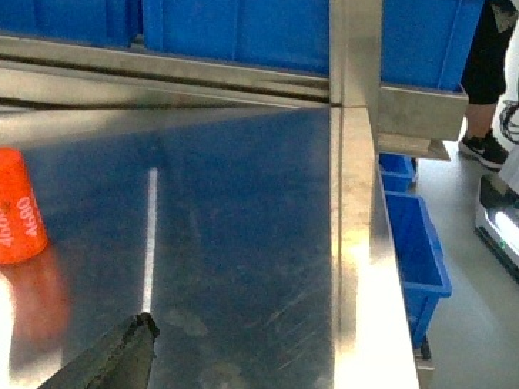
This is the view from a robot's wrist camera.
[request] Robot, how far forward along the gripper's pointing direction is the capacitor at (0, 205) from your fingertips in cm? A rough figure will do.
[reply] Approx. 29 centimetres
[request] distance left right from fingers to the capacitor at (0, 205) in cm? A rough figure will do.
[reply] Left by 26 centimetres
